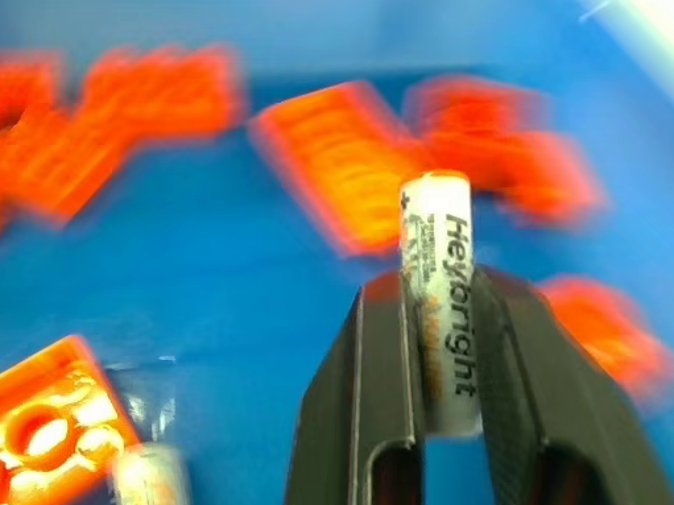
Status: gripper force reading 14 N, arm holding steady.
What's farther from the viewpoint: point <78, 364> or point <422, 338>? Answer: Point <78, 364>.
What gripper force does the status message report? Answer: The reported gripper force is 14 N.
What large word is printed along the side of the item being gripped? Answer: The word "Heybright" is printed along its side.
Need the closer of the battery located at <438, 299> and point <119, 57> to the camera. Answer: The battery located at <438, 299>.
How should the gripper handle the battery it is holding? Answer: Hold it firmly by its sides without crushing it or damaging its wrapper.
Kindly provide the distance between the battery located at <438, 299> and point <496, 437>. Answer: 2.6 cm.
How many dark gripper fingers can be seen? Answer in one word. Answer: Two
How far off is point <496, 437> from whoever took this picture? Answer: 6.9 cm.
